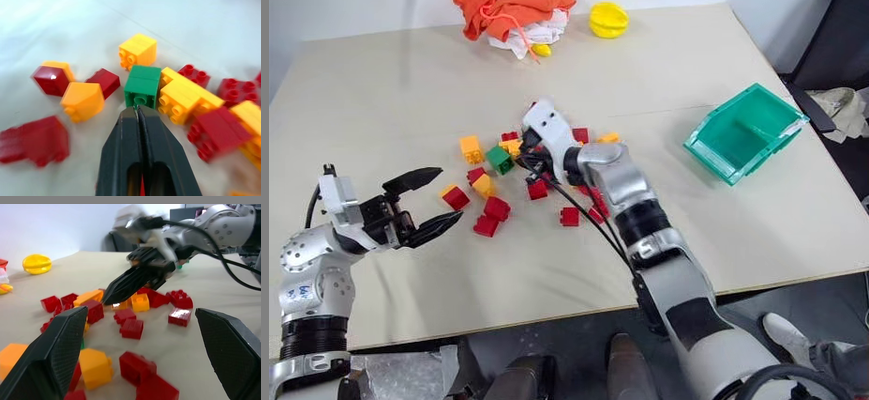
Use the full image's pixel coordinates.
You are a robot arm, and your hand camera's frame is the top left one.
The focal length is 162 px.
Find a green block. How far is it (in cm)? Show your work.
Location: (142, 86)
Opposite edges: (125, 84), (158, 90)
Span in the image = sqrt((158 - 125)^2 + (90 - 84)^2) = 34 px
Actual span: about 3.0 cm
Distance = focal length * actual span / span in the image = 162 * 3.0 / 34 = 14.3 cm
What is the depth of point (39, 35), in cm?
27.1
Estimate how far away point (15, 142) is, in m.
0.13
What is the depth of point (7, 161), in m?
0.12
